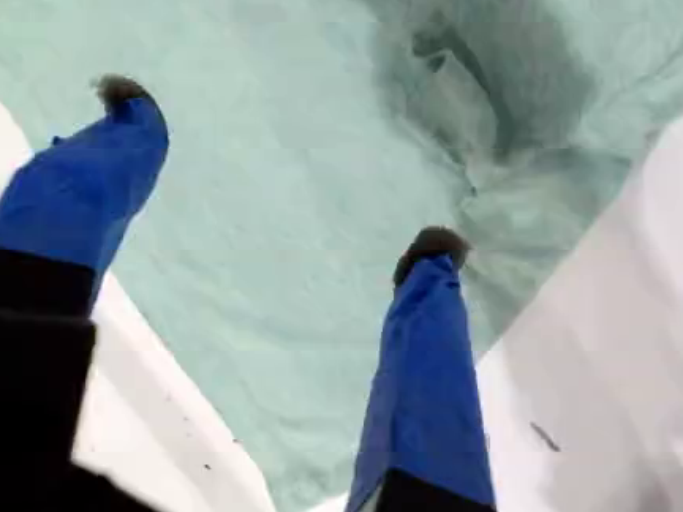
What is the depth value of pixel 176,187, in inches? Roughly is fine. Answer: 14 in
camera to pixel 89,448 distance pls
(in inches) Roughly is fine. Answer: 18 in
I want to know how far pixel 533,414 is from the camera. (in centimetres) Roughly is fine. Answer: 32 cm
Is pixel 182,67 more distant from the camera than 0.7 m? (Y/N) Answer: N
